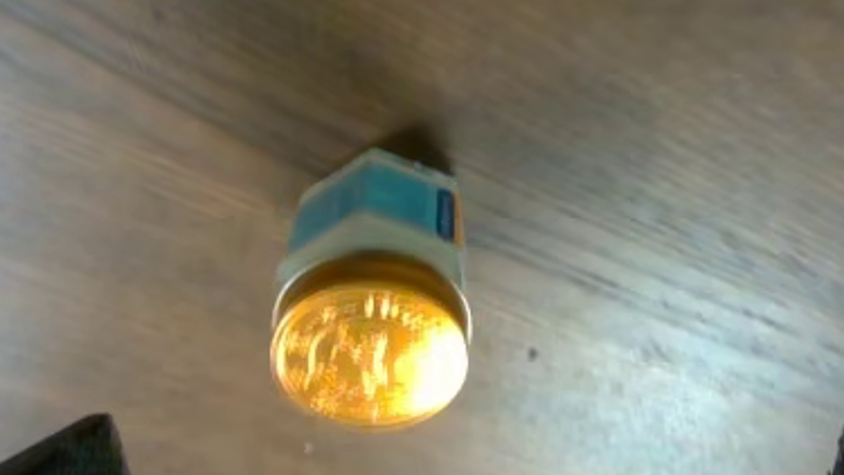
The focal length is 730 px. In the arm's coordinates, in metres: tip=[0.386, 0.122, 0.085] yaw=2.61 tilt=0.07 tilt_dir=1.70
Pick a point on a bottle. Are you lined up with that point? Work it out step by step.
Bottle: at (374, 316)
Where the gripper would land: (469, 136)
Offset right in the image: about -0.020 m
Offset up in the image: about -0.015 m
Image right, in the arm's axes = (cos(yaw), sin(yaw)) = (cos(2.61), sin(2.61)) = (-0.862, 0.507)
Image up, in the arm's axes = (-sin(yaw), cos(yaw)) = (-0.507, -0.862)
Move = offset right * image right + offset up * image up = -0.020 * (-0.862, 0.507) + (-0.015) * (-0.507, -0.862) = (0.025, 0.003) m
Target = tip + move = (0.386, 0.122) + (0.025, 0.003) = (0.411, 0.125) m
Length of the move = sqrt(0.025^2 + 0.003^2) = 0.025 m
Lined up (within 0.02 m)? 0.025 >= 0.02, so no
